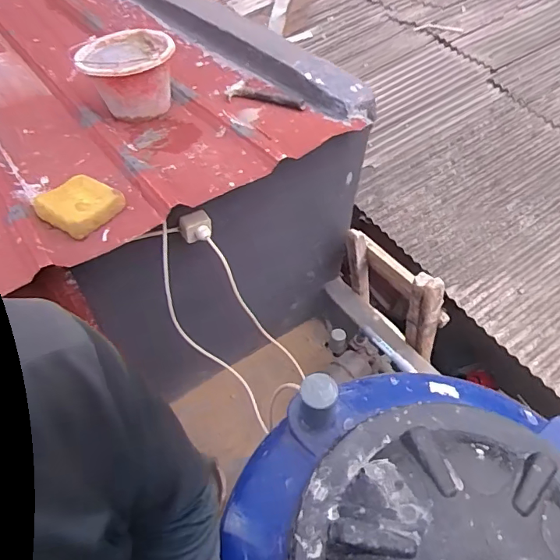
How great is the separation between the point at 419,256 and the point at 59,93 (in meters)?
2.01

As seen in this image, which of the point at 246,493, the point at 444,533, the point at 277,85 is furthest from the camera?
the point at 277,85

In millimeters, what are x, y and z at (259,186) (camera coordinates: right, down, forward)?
(-53, -239, 1201)

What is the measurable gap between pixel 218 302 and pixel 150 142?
0.52m

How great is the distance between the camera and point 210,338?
1.52 meters

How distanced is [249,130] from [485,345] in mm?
1866

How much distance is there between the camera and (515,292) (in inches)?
101.15

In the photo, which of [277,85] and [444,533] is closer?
[444,533]

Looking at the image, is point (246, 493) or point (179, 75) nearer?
point (246, 493)

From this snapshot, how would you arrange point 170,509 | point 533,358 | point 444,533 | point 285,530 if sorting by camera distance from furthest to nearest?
point 533,358 → point 285,530 → point 444,533 → point 170,509

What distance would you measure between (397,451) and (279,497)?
0.598 ft

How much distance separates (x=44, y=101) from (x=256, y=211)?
26.08 inches

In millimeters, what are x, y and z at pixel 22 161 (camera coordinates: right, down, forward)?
(-611, -280, 1108)

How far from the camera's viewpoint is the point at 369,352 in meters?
1.44

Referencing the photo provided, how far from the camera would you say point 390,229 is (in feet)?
9.14

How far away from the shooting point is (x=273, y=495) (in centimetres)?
68.0

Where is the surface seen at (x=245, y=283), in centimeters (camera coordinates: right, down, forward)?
(-10.7, 1.1, 144.3)

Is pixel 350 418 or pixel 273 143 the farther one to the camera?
pixel 273 143

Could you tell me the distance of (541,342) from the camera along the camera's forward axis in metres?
2.40

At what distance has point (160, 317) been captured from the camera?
3.842ft

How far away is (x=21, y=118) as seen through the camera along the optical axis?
122.5 centimetres

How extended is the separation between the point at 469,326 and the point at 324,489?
2.10 meters

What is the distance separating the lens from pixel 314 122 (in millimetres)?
1114
